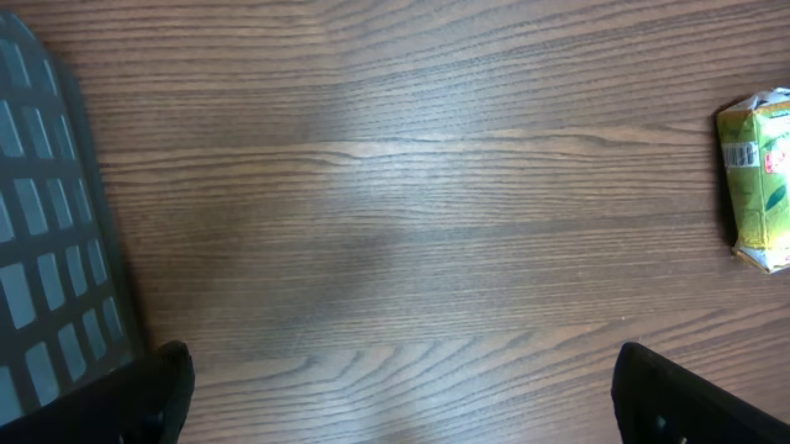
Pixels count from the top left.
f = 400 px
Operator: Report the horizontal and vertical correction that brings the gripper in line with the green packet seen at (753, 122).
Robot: 10.4 inches right and 0.4 inches up should do it.
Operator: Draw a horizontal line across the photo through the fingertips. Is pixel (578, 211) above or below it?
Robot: In the photo, pixel (578, 211) is above the fingertips.
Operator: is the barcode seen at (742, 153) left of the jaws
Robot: No
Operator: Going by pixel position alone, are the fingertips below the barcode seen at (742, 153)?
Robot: Yes.
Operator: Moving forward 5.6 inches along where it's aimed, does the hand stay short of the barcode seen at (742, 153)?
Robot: Yes
